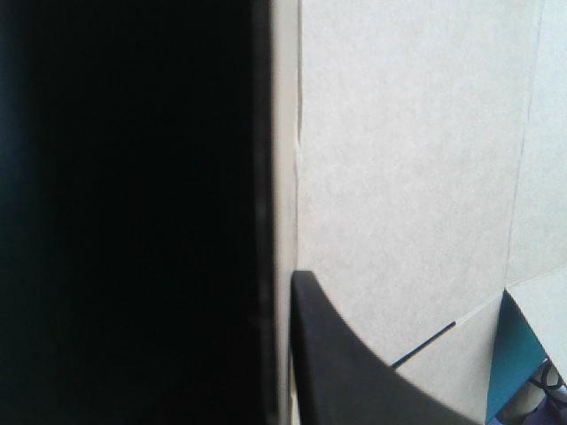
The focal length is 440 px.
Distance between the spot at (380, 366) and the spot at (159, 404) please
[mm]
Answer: My estimate is 36 mm.
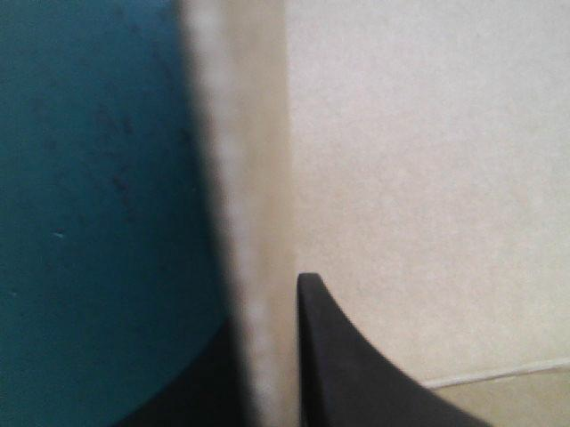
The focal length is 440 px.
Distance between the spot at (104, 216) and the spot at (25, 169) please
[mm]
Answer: My estimate is 27 mm.
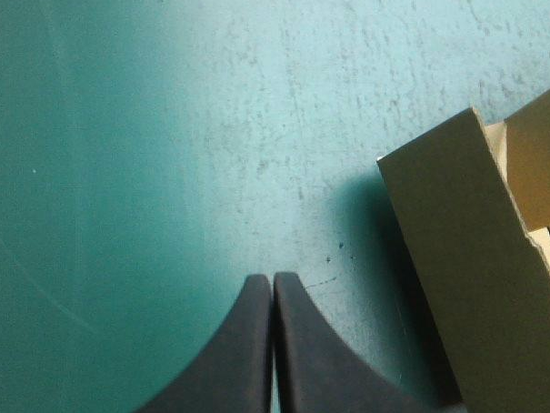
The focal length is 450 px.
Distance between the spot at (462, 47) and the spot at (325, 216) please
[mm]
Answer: My estimate is 174 mm.
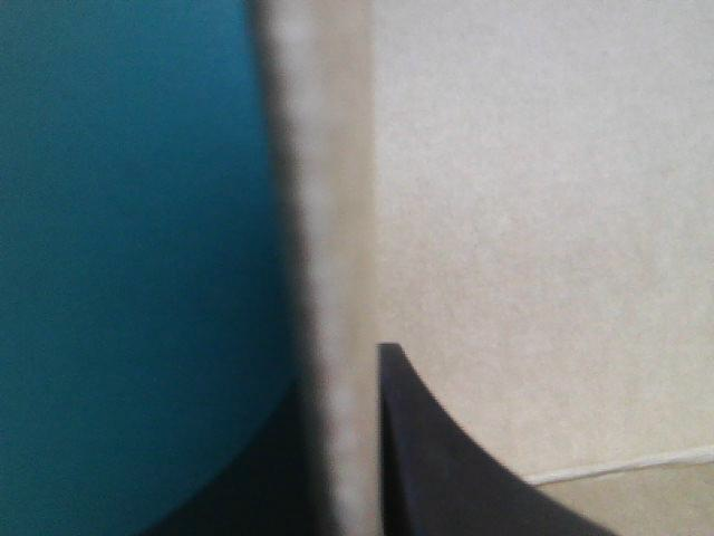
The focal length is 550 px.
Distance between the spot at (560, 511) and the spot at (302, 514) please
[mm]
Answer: My estimate is 28 mm.
